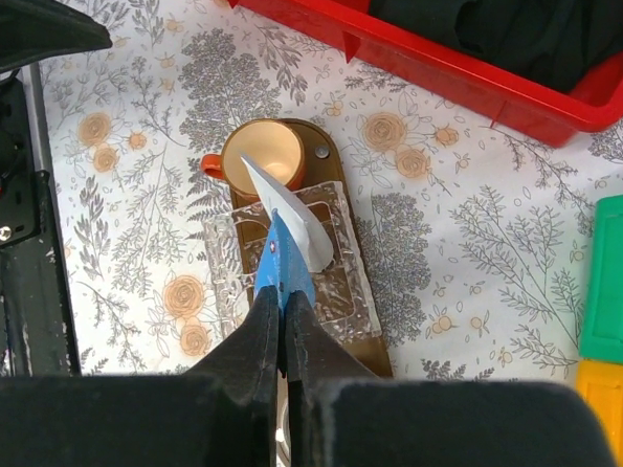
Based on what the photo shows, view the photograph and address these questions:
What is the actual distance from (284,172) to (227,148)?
5.0cm

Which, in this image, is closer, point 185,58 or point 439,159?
point 439,159

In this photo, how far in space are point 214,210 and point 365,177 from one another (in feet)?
0.474

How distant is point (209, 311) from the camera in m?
0.400

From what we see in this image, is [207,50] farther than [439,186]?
Yes

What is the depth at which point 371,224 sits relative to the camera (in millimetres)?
400

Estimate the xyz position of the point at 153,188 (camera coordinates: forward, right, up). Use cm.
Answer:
(44.2, -15.7, 4.4)

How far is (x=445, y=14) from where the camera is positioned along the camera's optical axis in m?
0.334

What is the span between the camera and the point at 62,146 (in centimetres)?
47.3

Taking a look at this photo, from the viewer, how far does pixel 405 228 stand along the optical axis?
0.394 m

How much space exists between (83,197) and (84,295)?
0.337ft

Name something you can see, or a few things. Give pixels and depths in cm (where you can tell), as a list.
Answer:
- whitish tube [296,218]
- holder [341,271]: 28.4 cm
- blue toothpaste tube [279,263]: 12.6 cm

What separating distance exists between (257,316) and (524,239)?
32.3 cm

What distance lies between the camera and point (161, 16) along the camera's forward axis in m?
0.498

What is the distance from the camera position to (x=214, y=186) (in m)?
0.432

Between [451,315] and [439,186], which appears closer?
[451,315]

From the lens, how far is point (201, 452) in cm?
3.1

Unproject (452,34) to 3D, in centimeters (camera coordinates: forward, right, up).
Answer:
(32.6, 9.9, 14.0)
